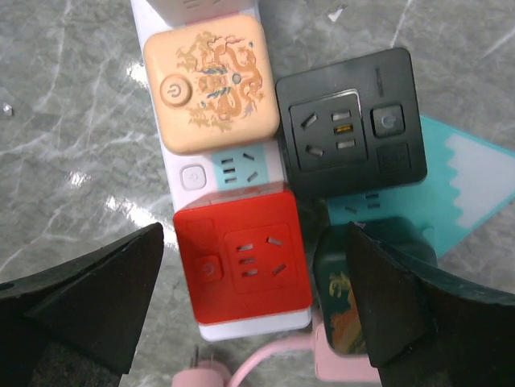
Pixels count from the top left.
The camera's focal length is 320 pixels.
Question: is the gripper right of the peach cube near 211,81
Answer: yes

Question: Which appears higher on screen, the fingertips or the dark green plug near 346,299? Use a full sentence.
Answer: The fingertips are higher in the photo.

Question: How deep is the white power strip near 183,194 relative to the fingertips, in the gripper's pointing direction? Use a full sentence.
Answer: Along the gripper's pointing direction, the white power strip near 183,194 lies ahead of the fingertips by 5.1 cm.

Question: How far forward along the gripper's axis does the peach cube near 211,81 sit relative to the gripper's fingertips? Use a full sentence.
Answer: In the gripper's forward direction, the gap from the tips to the peach cube near 211,81 measures 4.8 cm.

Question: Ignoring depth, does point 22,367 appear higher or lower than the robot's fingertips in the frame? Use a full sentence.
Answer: Point 22,367 is lower in the frame.

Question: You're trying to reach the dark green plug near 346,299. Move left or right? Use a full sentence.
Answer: From the hand's current position, the dark green plug near 346,299 is to the right.

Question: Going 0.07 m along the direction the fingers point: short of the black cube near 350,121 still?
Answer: no

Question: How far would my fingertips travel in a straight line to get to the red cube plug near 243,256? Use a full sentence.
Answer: The Euclidean distance from the gripper fingertips to the red cube plug near 243,256 is 1.3 cm.

